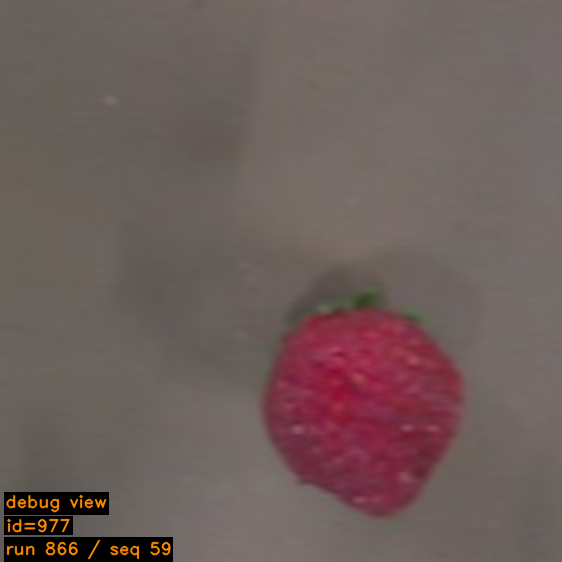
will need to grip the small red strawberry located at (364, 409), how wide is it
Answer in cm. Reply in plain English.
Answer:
The width across the small red strawberry located at (364, 409) works out to 3.0 centimetres.
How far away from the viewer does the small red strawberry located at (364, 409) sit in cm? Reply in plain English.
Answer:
The small red strawberry located at (364, 409) is at a depth of 16.8 centimetres.
